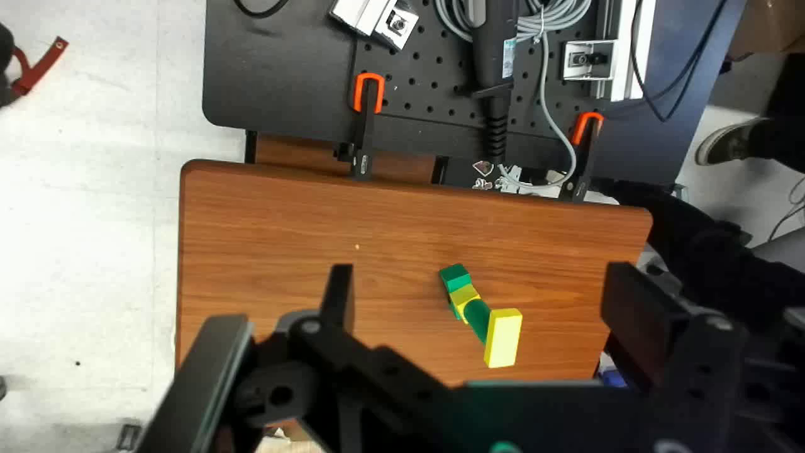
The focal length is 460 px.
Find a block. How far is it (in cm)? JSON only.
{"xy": [504, 316], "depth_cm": 46.4}
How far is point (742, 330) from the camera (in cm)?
11.6
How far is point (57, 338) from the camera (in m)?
1.27
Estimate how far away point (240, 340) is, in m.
0.11
